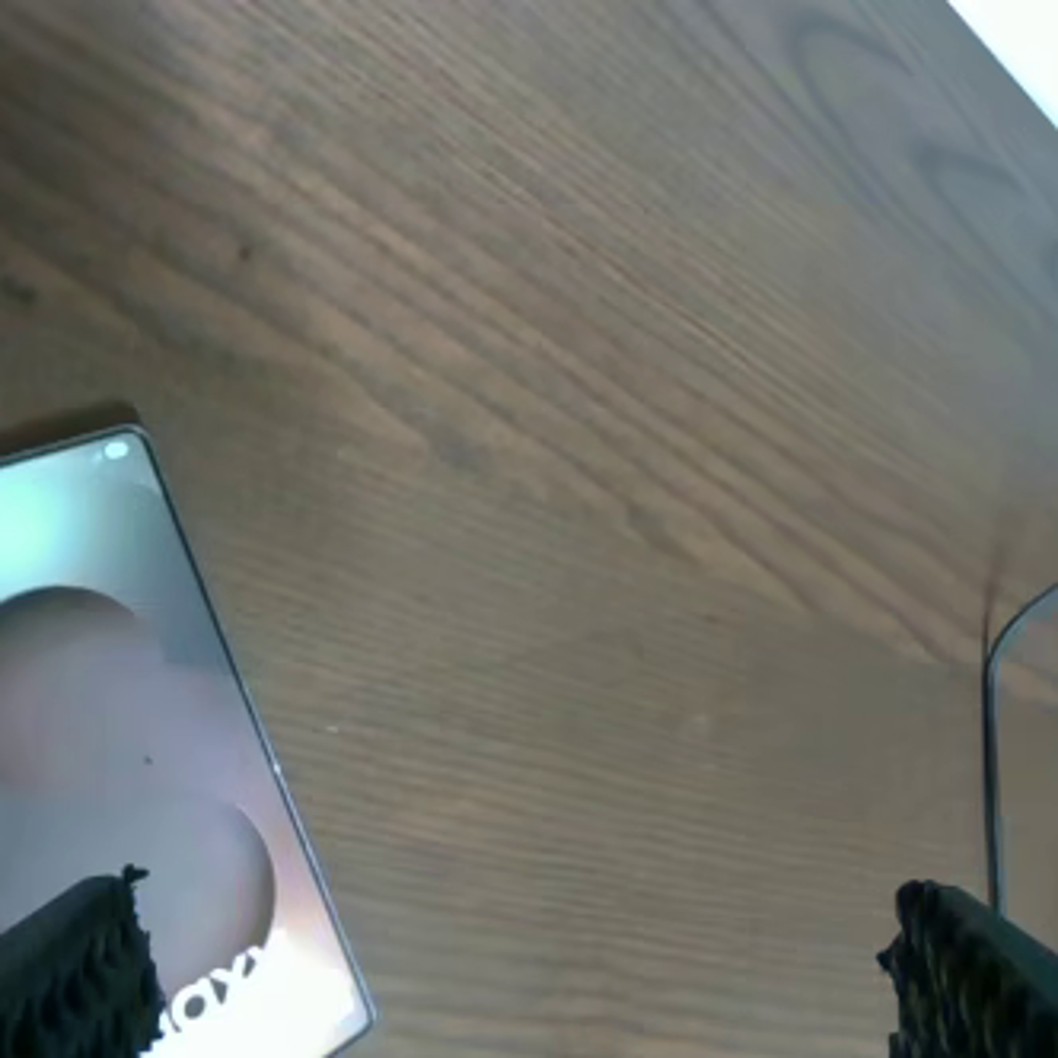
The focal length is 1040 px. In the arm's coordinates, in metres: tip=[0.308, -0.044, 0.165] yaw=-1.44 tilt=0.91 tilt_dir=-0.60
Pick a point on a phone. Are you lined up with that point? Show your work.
Phone: at (1, 600)
Going straight down, the gripper lands at: (29, 823)
Gap right in the picture ≈ -0.011 m
Gap up in the picture ≈ 0.046 m
Picture right, in the arm's axes = (cos(yaw), sin(yaw)) = (cos(-1.44), sin(-1.44)) = (0.130, -0.991)
Picture up, in the arm's axes = (-sin(yaw), cos(yaw)) = (0.991, 0.130)
Move = gap right × picture right + gap up × picture up = -0.011 × (0.130, -0.991) + 0.046 × (0.991, 0.130) = (0.044, 0.017) m
New position = tip + move = (0.308, -0.044) + (0.044, 0.017) = (0.352, -0.027) m
Distance to move = √(0.044² + 0.017²) = 0.047 m
Lined up (within 0.02 m)? 0.047 ≥ 0.02, so no
